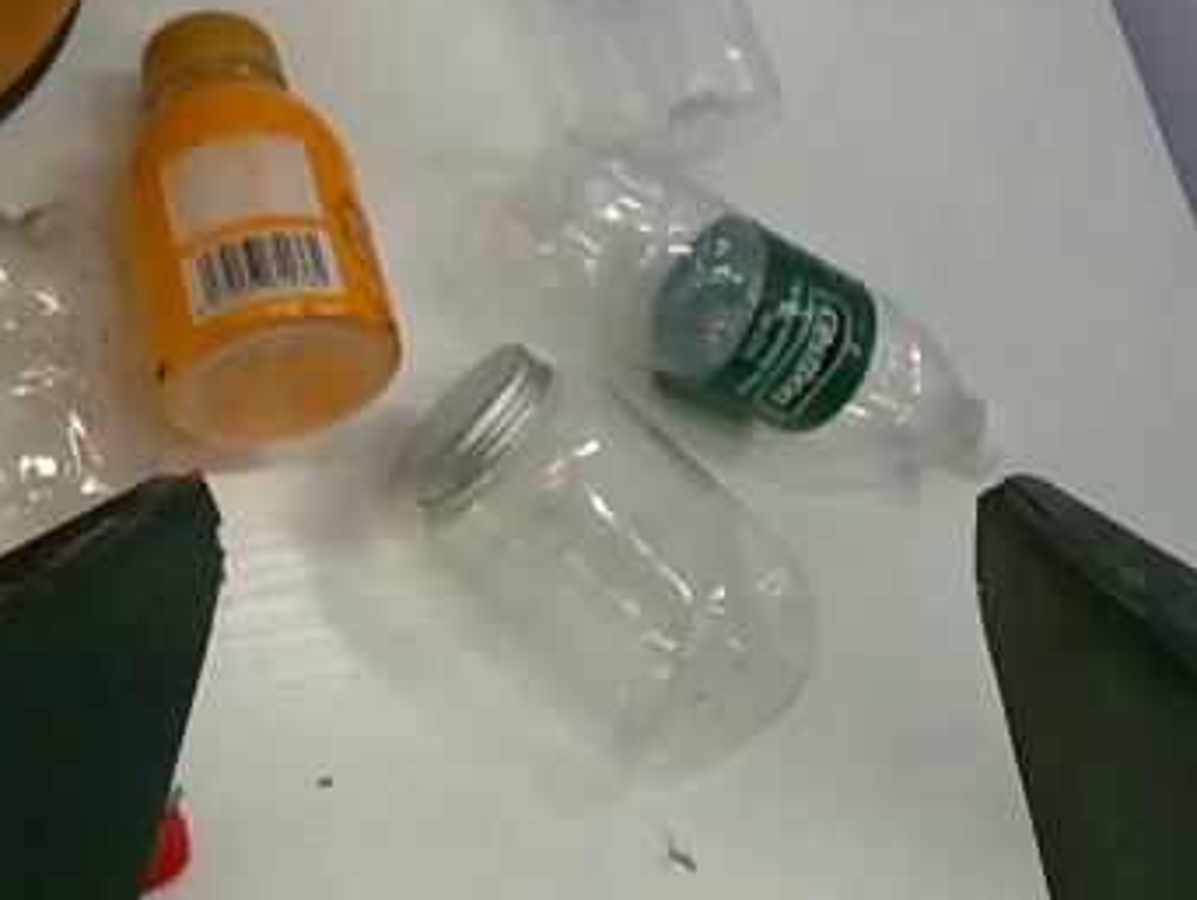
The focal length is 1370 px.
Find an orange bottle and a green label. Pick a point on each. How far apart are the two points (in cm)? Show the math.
Orange bottle: at (271, 330), depth ~ 32.5 cm
Green label: at (799, 365), depth ~ 47.1 cm
Gap in the image plane ~ 14.2 cm
Depth gap = 47.1 - 32.5 = 14.6 cm
Distance = sqrt(gap in the image plane**2 + depth gap**2) = sqrt(14.2**2 + 14.6**2) = 20.4 cm
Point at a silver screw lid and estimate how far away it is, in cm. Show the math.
Location: (488, 411)
Edge pixels: (409, 493), (540, 362)
Size in the image = sqrt((540 - 409)**2 + (493 - 362)**2) = 185 px
Real size ~ 5.3 cm
Depth = focal length * real size / size in the image = 1370 * 5.3 / 185 = 39.2 cm
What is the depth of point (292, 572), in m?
0.381
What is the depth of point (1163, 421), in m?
0.728
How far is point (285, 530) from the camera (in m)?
0.384
